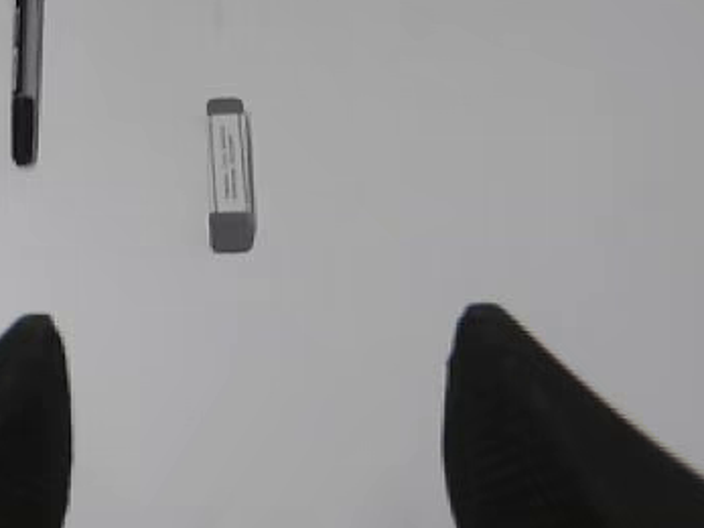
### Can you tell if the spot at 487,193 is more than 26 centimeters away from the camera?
yes

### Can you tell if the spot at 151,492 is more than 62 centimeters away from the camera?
no

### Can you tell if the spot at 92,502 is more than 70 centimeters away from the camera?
no

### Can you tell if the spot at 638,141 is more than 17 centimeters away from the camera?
yes

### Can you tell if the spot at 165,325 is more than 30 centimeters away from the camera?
yes

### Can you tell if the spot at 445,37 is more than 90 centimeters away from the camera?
no

